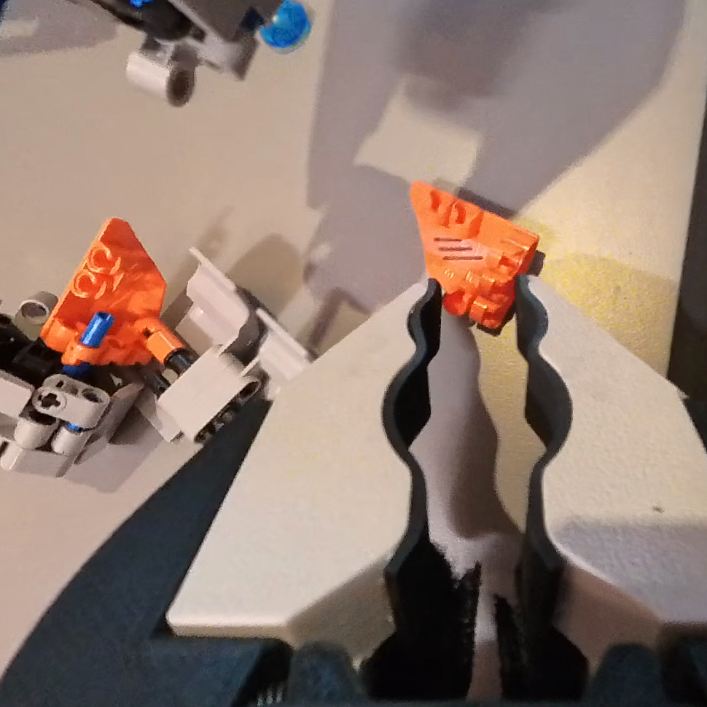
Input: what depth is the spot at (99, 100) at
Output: 8.6 in.
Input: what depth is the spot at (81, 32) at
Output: 8.9 in.
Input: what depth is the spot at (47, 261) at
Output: 8.6 in.
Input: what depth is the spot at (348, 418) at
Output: 3.7 in.
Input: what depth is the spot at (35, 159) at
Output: 8.9 in.
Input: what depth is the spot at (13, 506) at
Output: 8.2 in.
